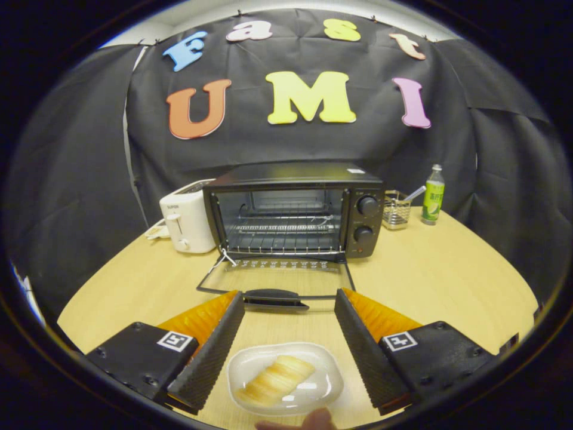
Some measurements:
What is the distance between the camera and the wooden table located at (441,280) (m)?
Its depth is about 0.253 meters.
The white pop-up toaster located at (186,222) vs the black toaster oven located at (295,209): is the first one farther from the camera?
No.
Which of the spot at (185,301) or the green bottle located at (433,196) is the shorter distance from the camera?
The spot at (185,301) is the nearer one.
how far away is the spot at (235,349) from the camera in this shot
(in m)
That's 0.200 meters.
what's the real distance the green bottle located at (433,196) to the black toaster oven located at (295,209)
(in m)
Somewhere around 0.402 meters.
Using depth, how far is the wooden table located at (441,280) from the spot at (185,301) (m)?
approx 0.474 meters
